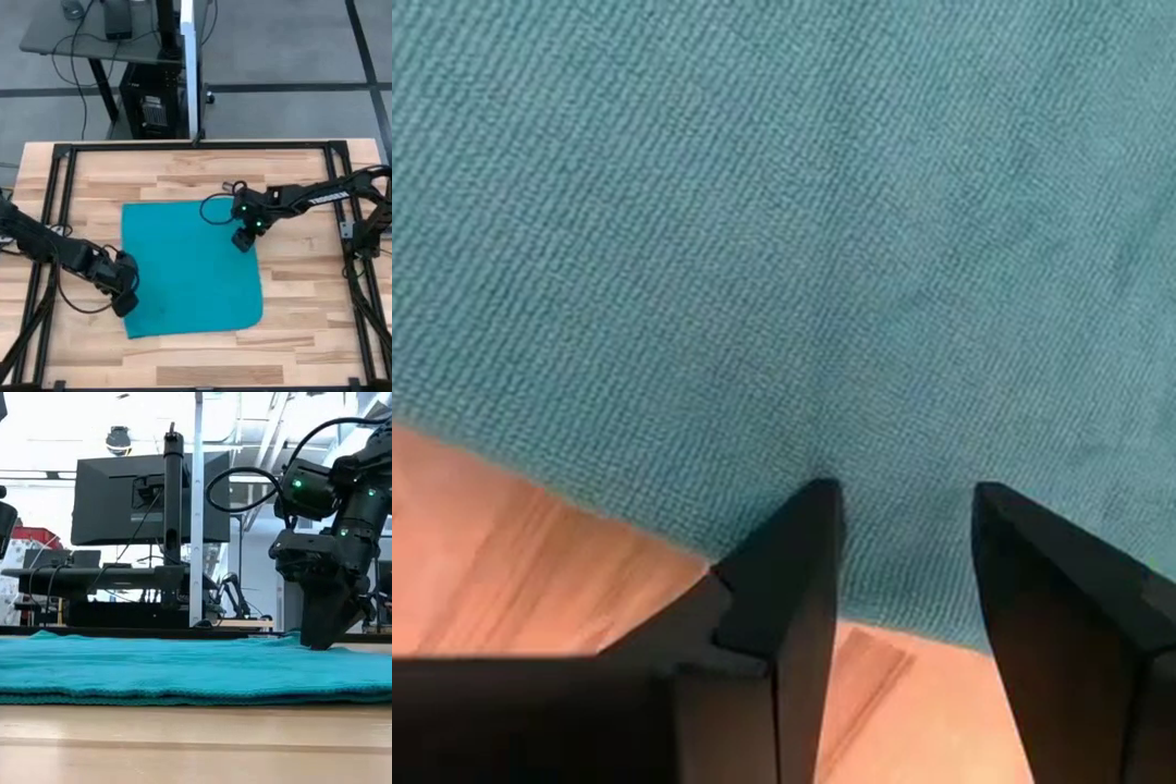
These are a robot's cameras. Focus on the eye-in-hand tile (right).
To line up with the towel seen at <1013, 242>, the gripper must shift right.
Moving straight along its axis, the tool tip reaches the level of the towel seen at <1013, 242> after 2.4 centimeters.
